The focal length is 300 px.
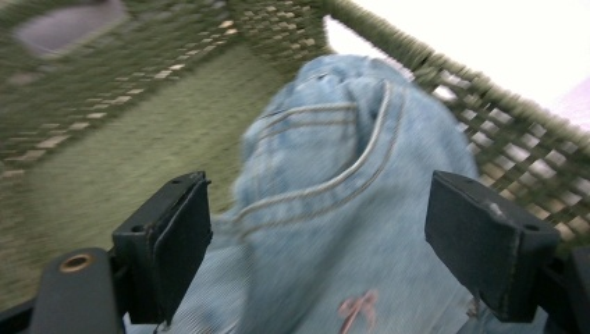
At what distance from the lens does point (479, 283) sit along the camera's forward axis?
75 mm

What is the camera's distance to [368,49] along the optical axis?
0.31 metres

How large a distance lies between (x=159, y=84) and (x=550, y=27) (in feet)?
1.33

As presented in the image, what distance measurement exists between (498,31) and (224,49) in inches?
11.38

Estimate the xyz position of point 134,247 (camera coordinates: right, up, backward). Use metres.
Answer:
(-0.034, -0.017, -0.064)

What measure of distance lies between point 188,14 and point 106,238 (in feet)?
0.77

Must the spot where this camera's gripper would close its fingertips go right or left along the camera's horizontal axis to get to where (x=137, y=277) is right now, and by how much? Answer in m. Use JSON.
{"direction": "left", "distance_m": 0.044}

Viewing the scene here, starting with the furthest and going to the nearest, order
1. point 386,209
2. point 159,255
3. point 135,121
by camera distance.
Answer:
point 135,121 > point 386,209 > point 159,255

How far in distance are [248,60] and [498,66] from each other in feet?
0.82

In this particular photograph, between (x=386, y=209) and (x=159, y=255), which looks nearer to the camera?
(x=159, y=255)

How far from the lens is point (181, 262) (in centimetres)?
7.9

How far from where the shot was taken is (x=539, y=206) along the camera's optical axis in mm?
173

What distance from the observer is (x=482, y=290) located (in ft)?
0.24

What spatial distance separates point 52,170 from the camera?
307 mm

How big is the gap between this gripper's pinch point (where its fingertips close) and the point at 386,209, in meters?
0.07

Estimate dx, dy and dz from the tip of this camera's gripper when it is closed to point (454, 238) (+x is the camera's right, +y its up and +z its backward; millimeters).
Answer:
(36, -13, 28)

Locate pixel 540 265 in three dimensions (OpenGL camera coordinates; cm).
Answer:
(5.2, -2.1, -6.4)

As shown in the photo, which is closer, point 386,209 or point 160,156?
point 386,209

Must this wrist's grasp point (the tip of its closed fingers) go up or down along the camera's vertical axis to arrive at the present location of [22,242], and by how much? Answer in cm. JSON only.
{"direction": "down", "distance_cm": 5.9}

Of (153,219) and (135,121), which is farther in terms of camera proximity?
(135,121)

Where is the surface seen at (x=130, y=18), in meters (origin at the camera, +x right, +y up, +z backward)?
(-0.161, 0.145, -0.292)

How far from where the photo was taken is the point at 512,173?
17.5cm

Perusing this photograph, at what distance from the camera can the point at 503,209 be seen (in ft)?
0.23

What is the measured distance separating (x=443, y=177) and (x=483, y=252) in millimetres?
26

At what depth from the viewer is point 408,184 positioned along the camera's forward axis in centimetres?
16.5

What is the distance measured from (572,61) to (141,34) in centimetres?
40.8

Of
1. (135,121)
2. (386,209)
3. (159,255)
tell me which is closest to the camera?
(159,255)
